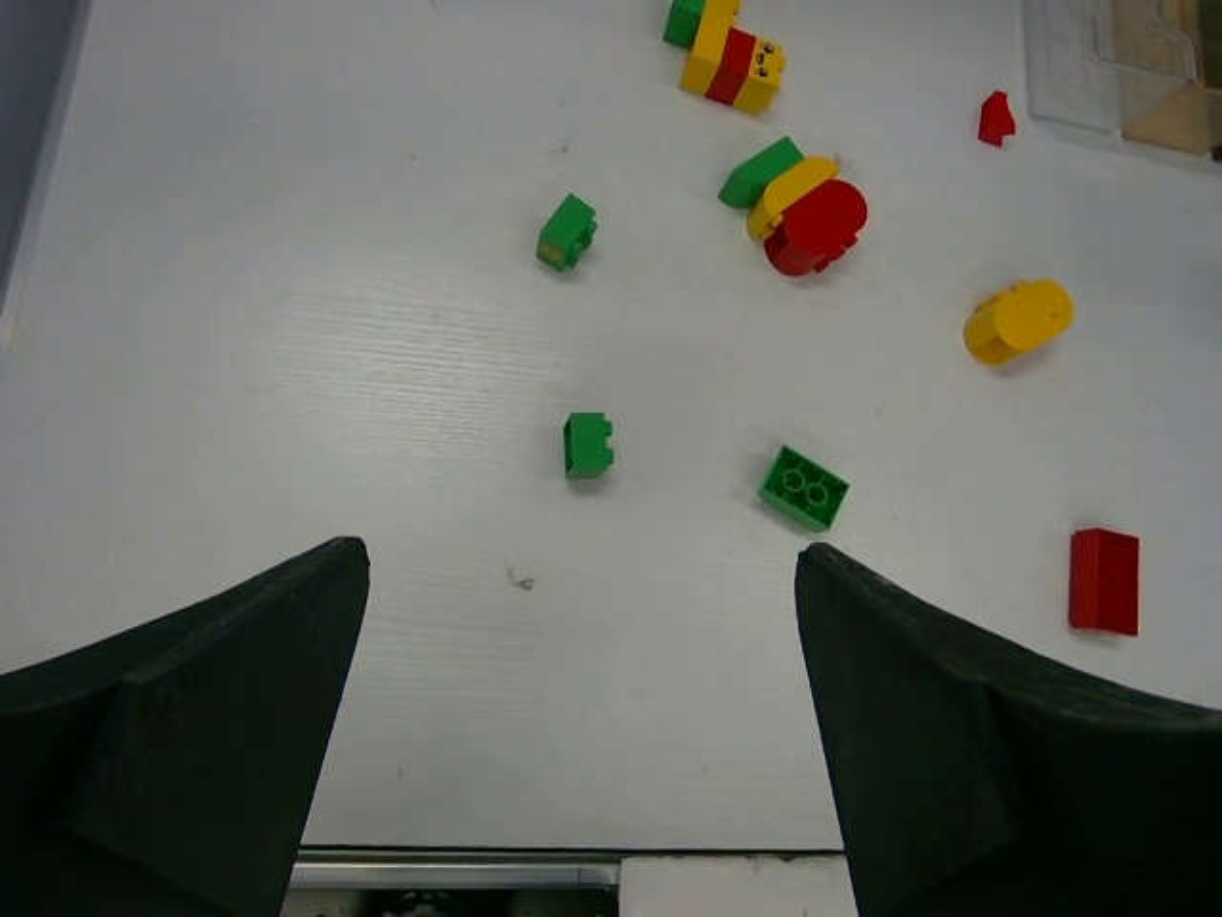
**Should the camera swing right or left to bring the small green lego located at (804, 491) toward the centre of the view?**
right

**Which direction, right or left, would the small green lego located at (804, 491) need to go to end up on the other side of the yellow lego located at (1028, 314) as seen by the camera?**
right

